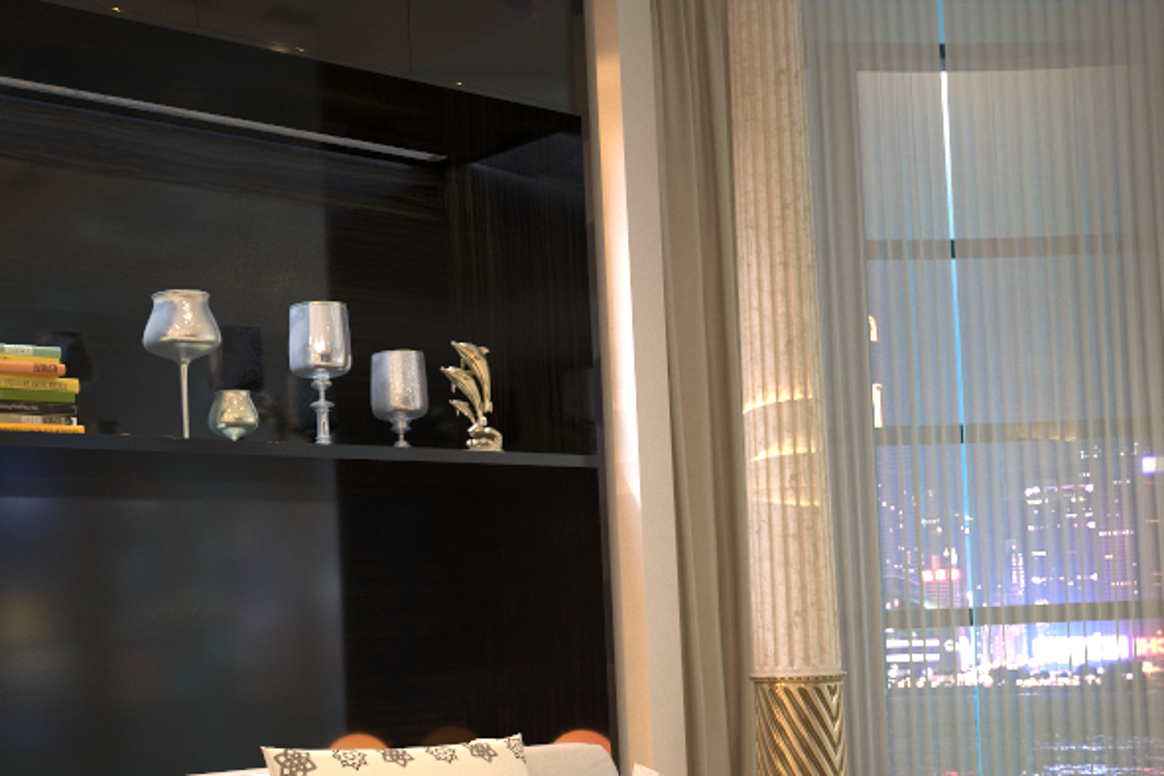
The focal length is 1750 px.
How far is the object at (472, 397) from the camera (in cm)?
454.4
